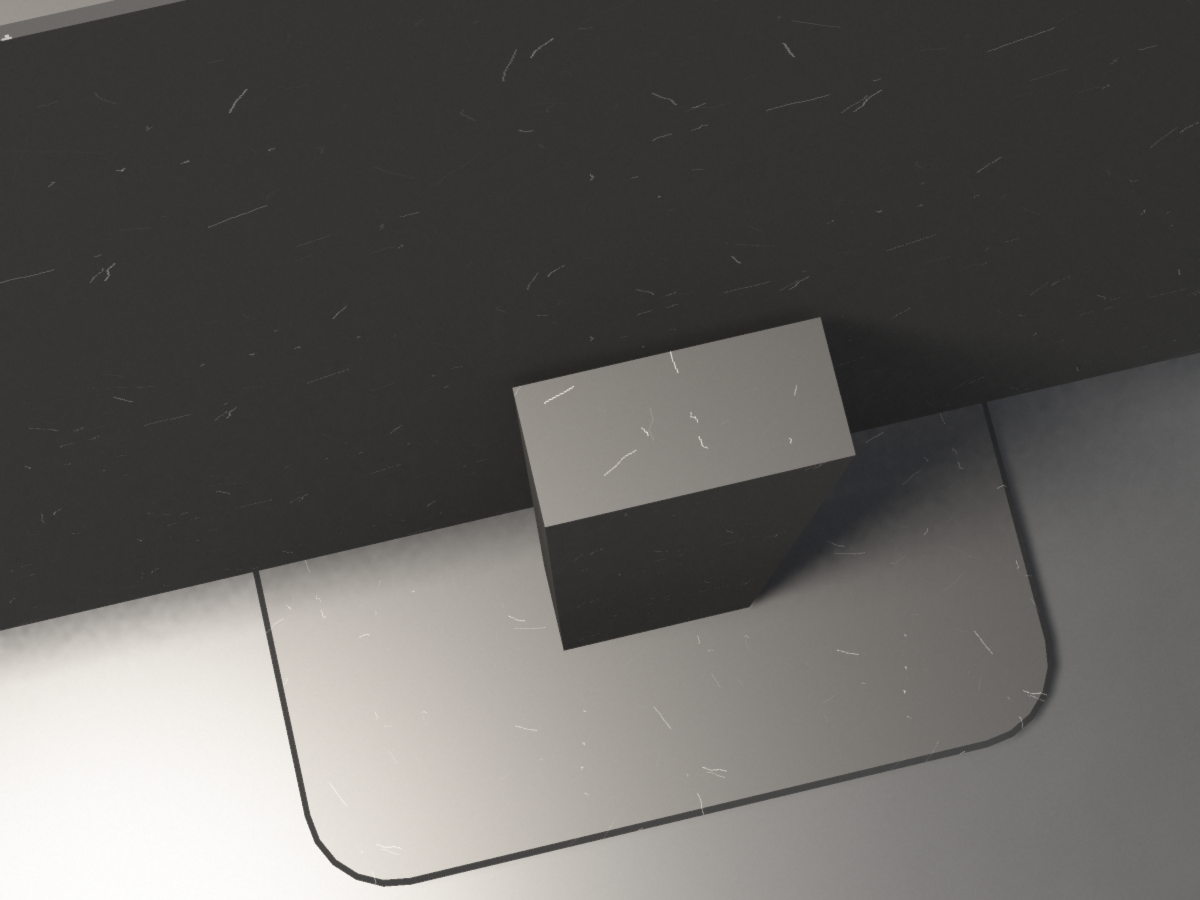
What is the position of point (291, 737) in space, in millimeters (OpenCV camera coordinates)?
(-88, 82, 657)

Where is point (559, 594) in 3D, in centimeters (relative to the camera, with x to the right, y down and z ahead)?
(-0.9, 3.2, 50.7)

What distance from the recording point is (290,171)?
0.843ft

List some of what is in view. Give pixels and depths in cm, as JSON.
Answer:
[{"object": "monitor", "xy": [653, 328], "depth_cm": 38.4}]

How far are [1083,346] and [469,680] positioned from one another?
226 millimetres

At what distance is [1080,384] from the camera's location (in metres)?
0.684

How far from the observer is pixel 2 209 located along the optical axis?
0.247 meters

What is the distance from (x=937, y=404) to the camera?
1.783 feet

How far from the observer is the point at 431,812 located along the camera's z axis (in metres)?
0.653

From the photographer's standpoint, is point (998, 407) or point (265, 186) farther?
point (998, 407)

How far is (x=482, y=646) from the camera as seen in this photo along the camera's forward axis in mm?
660

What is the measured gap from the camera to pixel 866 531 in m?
0.666

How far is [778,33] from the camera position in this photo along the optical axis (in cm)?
25.0

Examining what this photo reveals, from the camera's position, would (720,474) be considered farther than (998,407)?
No

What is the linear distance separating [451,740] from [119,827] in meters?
0.099

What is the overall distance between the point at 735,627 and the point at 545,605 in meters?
0.055

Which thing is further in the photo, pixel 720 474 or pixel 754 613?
pixel 754 613

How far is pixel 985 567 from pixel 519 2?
465 mm
